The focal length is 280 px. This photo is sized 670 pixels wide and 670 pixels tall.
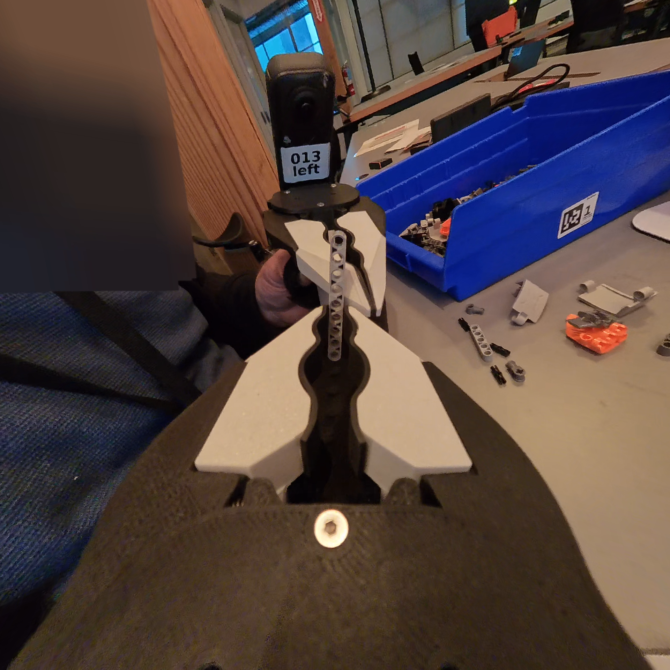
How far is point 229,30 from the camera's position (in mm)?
3741

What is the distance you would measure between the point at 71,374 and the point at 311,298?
0.16 m

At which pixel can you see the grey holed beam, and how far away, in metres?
(335, 297), 0.139 metres

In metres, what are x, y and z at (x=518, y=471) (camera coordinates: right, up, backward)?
(0.041, -0.030, -0.063)

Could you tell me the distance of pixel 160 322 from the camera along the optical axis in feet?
0.75

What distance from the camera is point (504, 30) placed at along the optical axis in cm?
387.9

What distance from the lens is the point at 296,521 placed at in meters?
0.05

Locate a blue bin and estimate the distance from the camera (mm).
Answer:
[543, 203], 248 mm

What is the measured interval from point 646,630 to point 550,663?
14.5 cm

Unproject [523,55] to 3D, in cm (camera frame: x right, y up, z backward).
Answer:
(70.1, 104.1, -104.6)

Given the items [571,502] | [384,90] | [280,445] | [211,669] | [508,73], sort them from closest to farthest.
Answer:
[211,669] < [280,445] < [571,502] < [508,73] < [384,90]

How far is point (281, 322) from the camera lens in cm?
31.6

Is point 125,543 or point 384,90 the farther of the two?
point 384,90

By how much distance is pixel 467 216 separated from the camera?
22.6cm

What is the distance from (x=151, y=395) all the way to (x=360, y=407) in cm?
17.8

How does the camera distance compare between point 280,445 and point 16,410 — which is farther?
point 16,410

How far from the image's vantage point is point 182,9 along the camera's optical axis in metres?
0.45

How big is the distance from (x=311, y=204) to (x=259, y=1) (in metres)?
6.52

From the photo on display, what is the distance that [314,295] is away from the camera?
0.23 m

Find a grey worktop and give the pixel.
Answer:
(598, 417)
